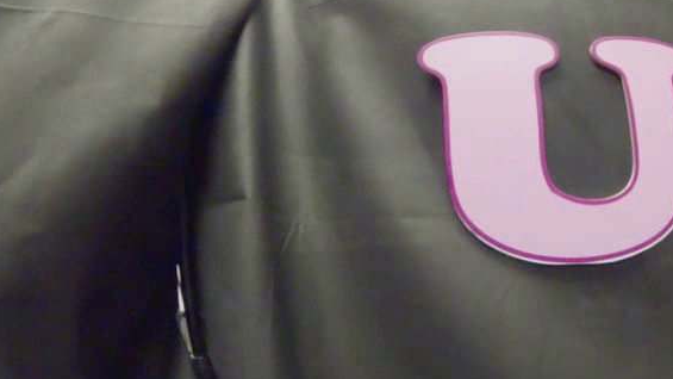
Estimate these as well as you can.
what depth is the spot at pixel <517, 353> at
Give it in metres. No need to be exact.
roughly 0.33 m
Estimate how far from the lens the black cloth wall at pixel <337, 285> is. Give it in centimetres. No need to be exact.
roughly 39 cm
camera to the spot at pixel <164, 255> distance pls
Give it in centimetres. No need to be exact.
roughly 35 cm
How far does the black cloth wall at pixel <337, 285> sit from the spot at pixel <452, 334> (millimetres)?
roughly 132 mm
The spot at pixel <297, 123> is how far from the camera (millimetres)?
roughly 443 mm
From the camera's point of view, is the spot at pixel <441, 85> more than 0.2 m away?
yep
